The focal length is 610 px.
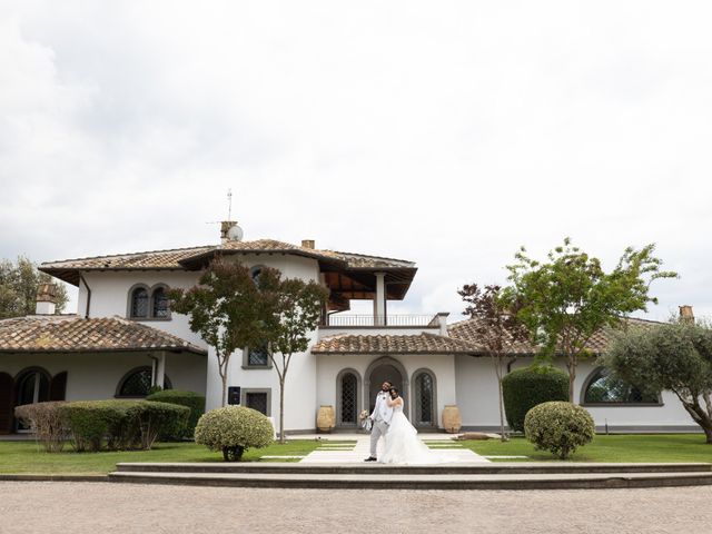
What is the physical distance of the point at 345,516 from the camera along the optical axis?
757 cm

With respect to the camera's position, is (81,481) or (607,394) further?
(607,394)

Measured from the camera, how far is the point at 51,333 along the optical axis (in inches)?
883

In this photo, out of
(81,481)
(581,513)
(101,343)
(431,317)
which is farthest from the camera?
(431,317)

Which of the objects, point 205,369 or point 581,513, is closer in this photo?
point 581,513

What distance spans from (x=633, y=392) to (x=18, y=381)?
79.2 feet

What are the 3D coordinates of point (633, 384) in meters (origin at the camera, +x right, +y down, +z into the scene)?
(8.39, 3.55, 18.30)

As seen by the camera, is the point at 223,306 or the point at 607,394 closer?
the point at 223,306

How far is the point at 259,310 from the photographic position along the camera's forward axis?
1778 centimetres

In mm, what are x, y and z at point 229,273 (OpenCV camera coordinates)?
(-3687, 179, 17672)

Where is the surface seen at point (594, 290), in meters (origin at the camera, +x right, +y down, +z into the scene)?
(7.68, 0.77, 19.47)

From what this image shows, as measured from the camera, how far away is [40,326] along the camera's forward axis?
76.0 ft

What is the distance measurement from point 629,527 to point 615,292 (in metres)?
13.7

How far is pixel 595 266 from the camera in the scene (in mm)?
20078

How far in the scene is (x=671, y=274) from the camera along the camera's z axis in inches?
879

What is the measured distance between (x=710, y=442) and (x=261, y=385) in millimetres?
14795

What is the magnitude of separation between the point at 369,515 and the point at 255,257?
52.5 feet

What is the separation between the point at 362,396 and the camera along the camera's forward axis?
2348 centimetres

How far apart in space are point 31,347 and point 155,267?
5327mm

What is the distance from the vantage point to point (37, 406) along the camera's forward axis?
15.3 m

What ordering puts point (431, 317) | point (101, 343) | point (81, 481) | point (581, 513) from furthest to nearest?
point (431, 317) → point (101, 343) → point (81, 481) → point (581, 513)

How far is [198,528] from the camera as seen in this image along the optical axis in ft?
22.5

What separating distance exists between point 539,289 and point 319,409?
924 cm
